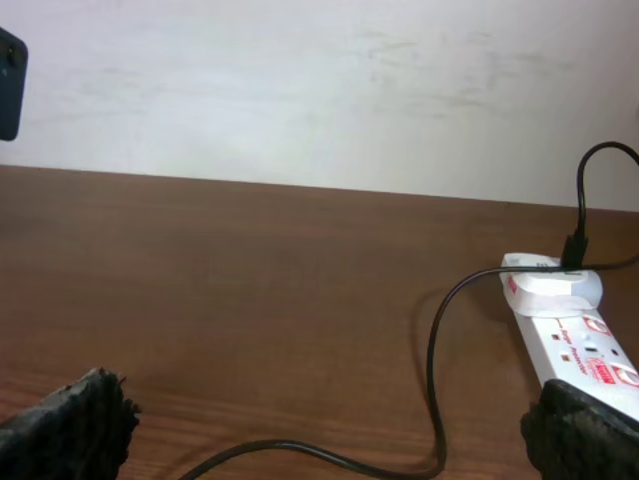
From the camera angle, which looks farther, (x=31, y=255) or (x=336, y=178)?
(x=336, y=178)

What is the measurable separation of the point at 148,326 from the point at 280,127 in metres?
0.334

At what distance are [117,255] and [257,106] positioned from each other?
265mm

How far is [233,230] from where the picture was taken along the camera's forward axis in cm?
51.3

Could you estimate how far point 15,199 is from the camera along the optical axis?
57.0 centimetres

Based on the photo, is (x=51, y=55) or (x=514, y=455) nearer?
(x=514, y=455)

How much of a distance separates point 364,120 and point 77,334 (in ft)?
1.350

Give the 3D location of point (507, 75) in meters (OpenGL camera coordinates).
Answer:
(0.235, 0.205, -0.528)

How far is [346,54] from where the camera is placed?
53.8 centimetres

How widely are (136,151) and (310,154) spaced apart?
0.257 meters

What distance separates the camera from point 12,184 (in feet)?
2.008

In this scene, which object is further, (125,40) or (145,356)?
(125,40)

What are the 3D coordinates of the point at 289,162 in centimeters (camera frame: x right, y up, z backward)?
(-4.2, 11.1, -61.6)

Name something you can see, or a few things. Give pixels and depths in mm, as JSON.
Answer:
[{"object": "socket", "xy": [583, 354], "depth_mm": 306}]

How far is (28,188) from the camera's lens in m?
0.600

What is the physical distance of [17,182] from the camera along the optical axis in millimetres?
617

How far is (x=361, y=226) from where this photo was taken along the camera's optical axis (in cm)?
52.8

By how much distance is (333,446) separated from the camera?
10.62 inches
